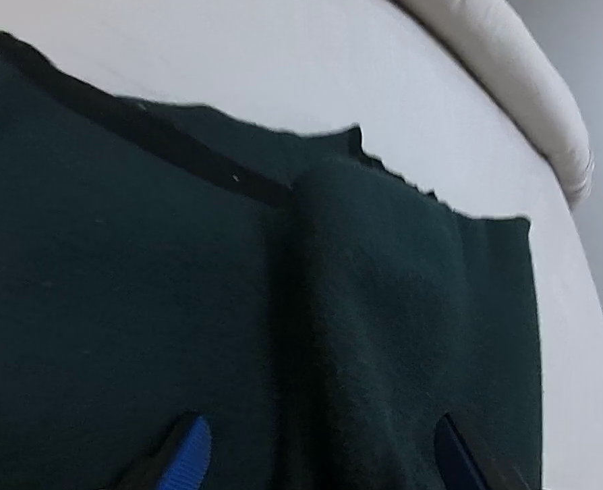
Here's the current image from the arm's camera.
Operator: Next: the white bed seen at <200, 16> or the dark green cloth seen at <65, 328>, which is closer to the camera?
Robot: dark green cloth
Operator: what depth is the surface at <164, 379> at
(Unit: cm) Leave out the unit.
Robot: 11
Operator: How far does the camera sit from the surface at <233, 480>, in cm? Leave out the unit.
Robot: 10
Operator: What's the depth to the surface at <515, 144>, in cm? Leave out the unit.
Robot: 56
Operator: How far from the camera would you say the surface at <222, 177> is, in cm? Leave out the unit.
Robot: 16
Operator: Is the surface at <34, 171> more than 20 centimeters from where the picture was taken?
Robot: No.
